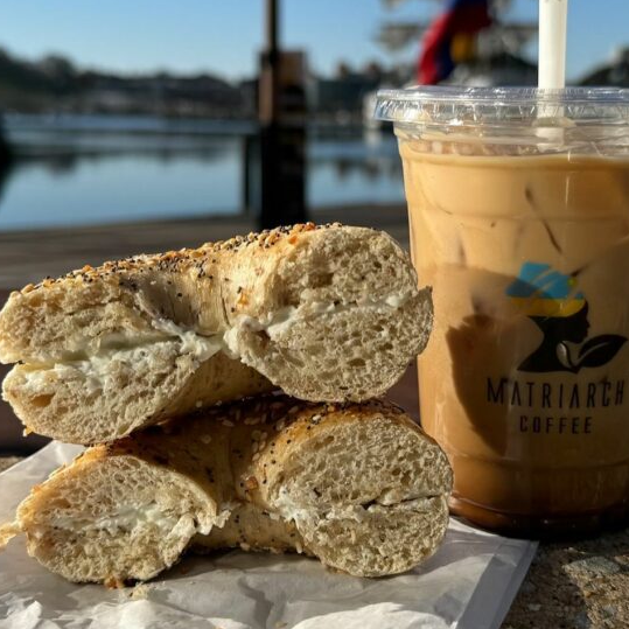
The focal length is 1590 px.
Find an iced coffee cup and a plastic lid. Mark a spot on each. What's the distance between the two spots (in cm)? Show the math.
Iced coffee cup: pixel (549, 287), depth ≈ 43.5 cm
Plastic lid: pixel (553, 106), depth ≈ 42.7 cm
Gap across the image ≈ 4.9 cm
Depth gap = 43.5 − 42.7 = 0.8 cm
Total distance = √(gap across the image² + depth gap²) = √(4.9² + 0.8²) = 5.0 cm
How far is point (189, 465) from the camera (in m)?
0.42
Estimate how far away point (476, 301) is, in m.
0.44
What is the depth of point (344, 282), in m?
0.41
